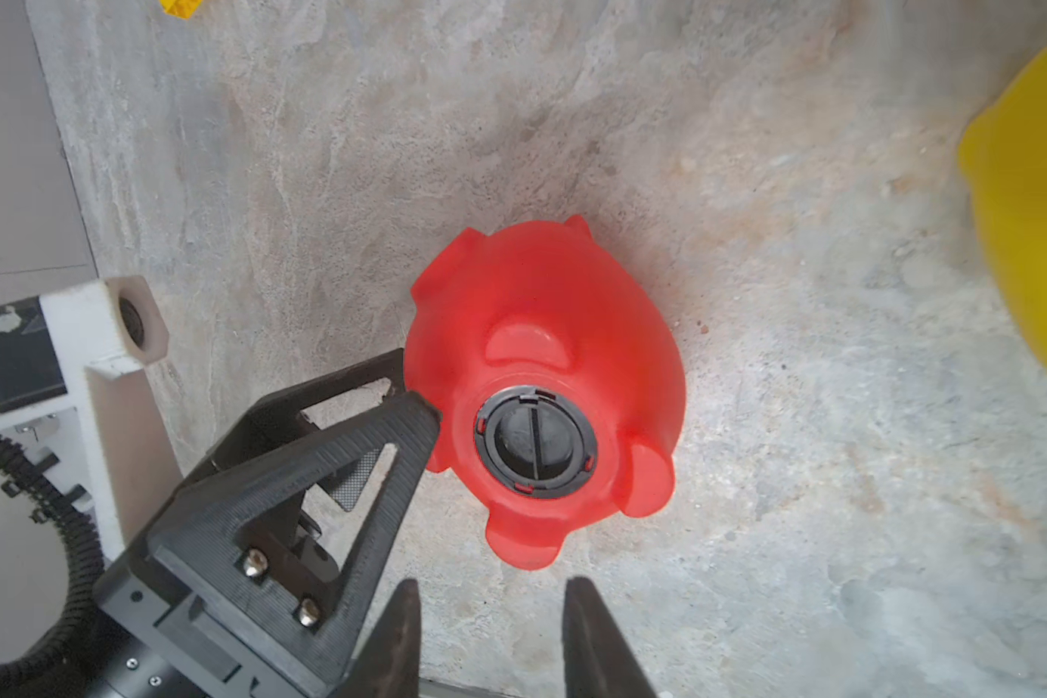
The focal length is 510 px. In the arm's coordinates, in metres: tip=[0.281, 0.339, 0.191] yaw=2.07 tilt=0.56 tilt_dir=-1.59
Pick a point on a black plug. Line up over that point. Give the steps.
Black plug: pixel (534, 442)
Going straight down, the gripper lands at: (614, 431)
Error right in the picture ≈ -0.028 m
Error up in the picture ≈ -0.010 m
Picture right, in the arm's axes = (cos(yaw), sin(yaw)) = (cos(2.07), sin(2.07)) = (-0.479, 0.878)
Picture up, in the arm's axes = (-sin(yaw), cos(yaw)) = (-0.878, -0.479)
Move = error right * picture right + error up * picture up = -0.028 * (-0.479, 0.878) + (-0.010) * (-0.878, -0.479) = (0.022, -0.020) m
New position = tip + move = (0.281, 0.339) + (0.022, -0.020) = (0.303, 0.319) m
Distance to move = sqrt(0.022^2 + (-0.020)^2) = 0.030 m
Lined up to begin with (within 0.02 m)? 0.030 >= 0.02, so no
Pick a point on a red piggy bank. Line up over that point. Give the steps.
Red piggy bank: pixel (559, 317)
Going straight down, the gripper lands at: (614, 431)
Error right in the picture ≈ -0.018 m
Error up in the picture ≈ 0.034 m
Picture right, in the arm's axes = (cos(yaw), sin(yaw)) = (cos(2.07), sin(2.07)) = (-0.479, 0.878)
Picture up, in the arm's axes = (-sin(yaw), cos(yaw)) = (-0.878, -0.479)
Move = error right * picture right + error up * picture up = -0.018 * (-0.479, 0.878) + 0.034 * (-0.878, -0.479) = (-0.021, -0.032) m
New position = tip + move = (0.281, 0.339) + (-0.021, -0.032) = (0.260, 0.307) m
Distance to move = sqrt((-0.021)^2 + (-0.032)^2) = 0.038 m
Lined up to begin with (within 0.02 m)? 0.038 >= 0.02, so no
